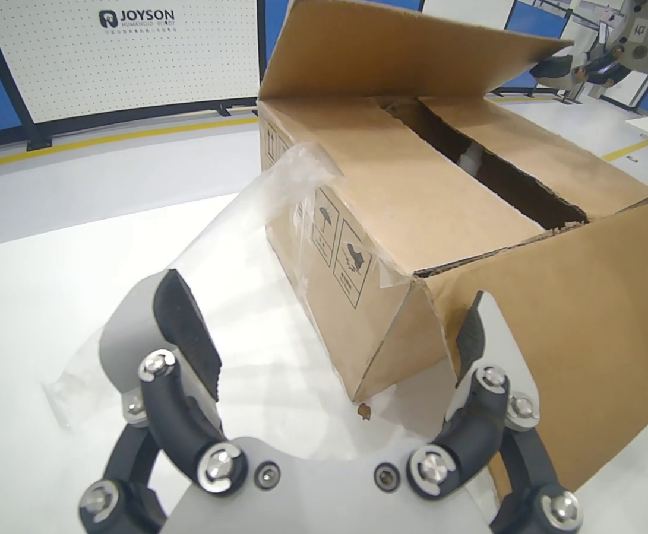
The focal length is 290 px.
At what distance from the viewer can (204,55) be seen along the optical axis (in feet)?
6.132

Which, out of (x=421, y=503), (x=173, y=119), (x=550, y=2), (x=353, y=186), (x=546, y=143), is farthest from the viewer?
(x=550, y=2)

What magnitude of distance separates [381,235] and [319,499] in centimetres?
11.1

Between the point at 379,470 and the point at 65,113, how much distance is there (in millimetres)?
2408

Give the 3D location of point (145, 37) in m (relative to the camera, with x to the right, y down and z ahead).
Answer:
(-1.064, -1.371, 1.633)

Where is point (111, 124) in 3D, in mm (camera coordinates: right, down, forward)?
(-1419, -953, 1845)

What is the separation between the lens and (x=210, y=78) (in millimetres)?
1975

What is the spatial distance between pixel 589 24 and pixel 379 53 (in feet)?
21.150

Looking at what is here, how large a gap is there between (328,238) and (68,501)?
0.256 meters

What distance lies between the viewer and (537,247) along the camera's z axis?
0.140 m

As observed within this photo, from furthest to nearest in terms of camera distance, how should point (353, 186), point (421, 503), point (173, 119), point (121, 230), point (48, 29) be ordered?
point (173, 119) > point (48, 29) > point (121, 230) > point (353, 186) > point (421, 503)

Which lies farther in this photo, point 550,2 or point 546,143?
point 550,2

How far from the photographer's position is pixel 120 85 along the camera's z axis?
1.705 metres

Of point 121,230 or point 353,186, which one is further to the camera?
point 121,230

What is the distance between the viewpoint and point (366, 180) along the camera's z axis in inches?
6.97

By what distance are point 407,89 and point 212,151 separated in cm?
178.8

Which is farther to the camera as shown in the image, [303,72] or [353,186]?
[303,72]

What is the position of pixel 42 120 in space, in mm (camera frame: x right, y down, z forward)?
(-1653, -864, 1571)

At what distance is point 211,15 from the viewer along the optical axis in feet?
5.716

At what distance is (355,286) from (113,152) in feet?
6.730

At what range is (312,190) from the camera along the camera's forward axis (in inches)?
7.70

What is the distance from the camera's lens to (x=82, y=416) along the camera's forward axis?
0.211 m

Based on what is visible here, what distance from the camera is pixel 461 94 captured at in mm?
327
